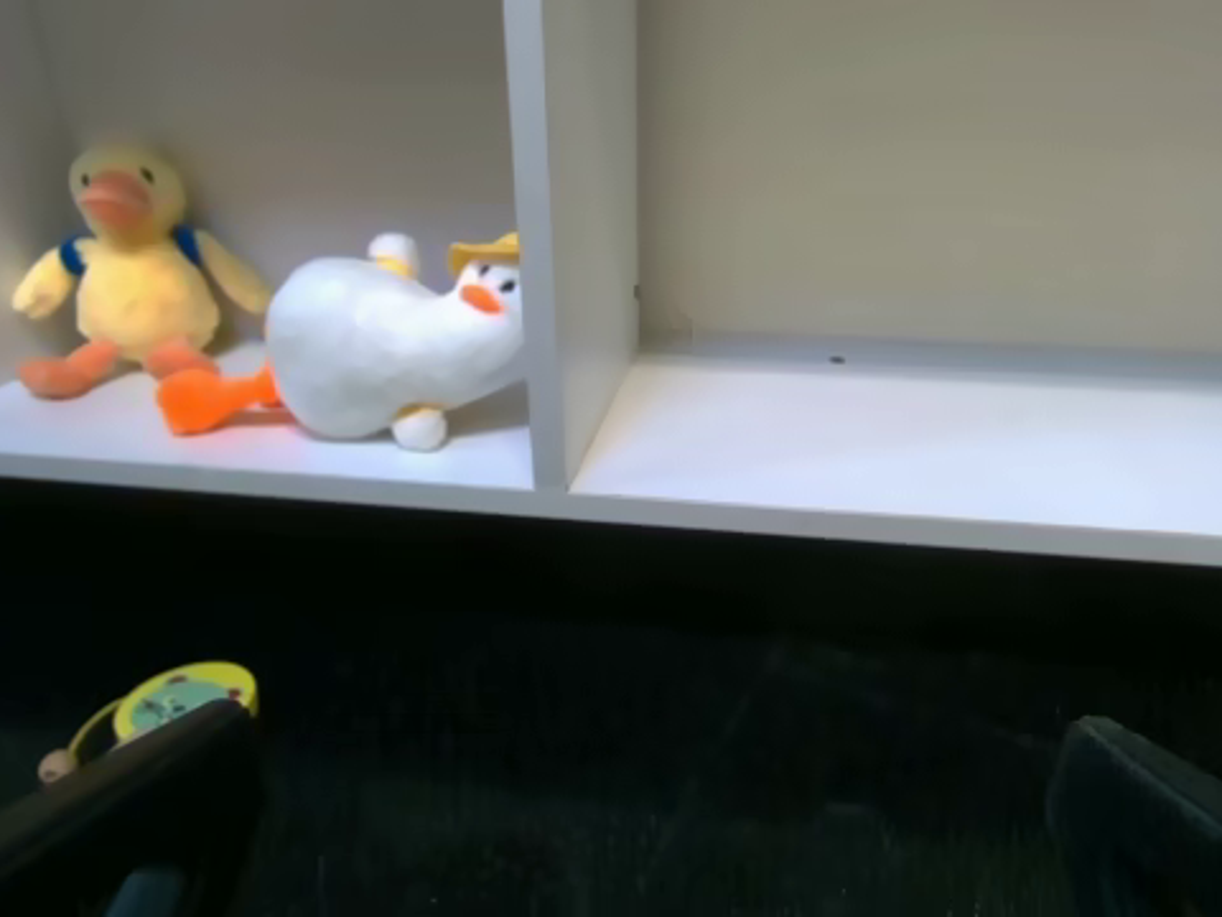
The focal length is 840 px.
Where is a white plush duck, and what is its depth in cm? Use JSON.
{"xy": [388, 352], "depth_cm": 33.5}
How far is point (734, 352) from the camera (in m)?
0.464
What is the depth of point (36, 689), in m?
0.360
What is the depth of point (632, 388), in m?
0.421
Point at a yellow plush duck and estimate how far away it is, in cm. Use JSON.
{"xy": [138, 266], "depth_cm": 41.7}
